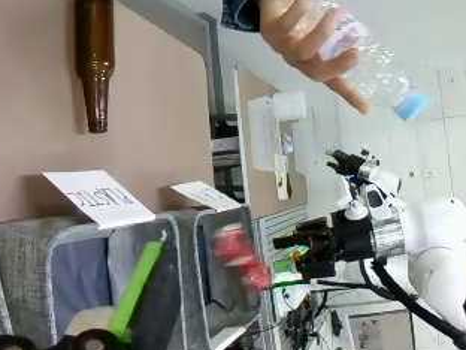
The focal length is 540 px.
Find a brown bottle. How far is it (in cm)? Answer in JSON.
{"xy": [93, 5], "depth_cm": 68.8}
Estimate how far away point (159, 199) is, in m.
0.898
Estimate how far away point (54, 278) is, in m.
0.575
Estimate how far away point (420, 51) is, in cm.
352.7
